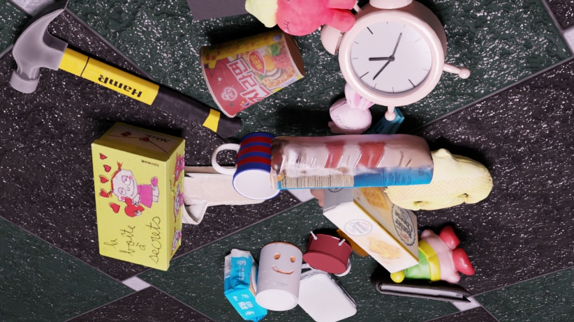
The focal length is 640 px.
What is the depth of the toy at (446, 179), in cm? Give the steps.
Edges: (385, 191), (490, 174)
True span ≈ 16.9 cm
Span in the image = sqrt((490 - 385)^2 + (191 - 174)^2) = 106 px
Distance from the camera = focal length * true span / span in the image = 640 * 16.9 / 106 = 102.0 cm
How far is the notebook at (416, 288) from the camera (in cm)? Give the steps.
Edges: (373, 283), (470, 294)
True span ≈ 18.2 cm
Span in the image = sqrt((470 - 373)^2 + (294 - 283)^2) = 98 px
Distance from the camera = focal length * true span / span in the image = 640 * 18.2 / 98 = 118.9 cm
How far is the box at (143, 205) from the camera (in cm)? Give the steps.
Edges: (139, 127), (133, 263)
True span ≈ 21.5 cm
Span in the image = sqrt((139 - 133)^2 + (263 - 127)^2) = 136 px
Distance from the camera = focal length * true span / span in the image = 640 * 21.5 / 136 = 101.2 cm
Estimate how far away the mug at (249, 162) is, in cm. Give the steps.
Edges: (211, 165), (271, 165)
True span ≈ 9.1 cm
Span in the image = 271 - 211 = 60 px
Distance from the camera = focal length * true span / span in the image = 640 * 9.1 / 60 = 97.1 cm
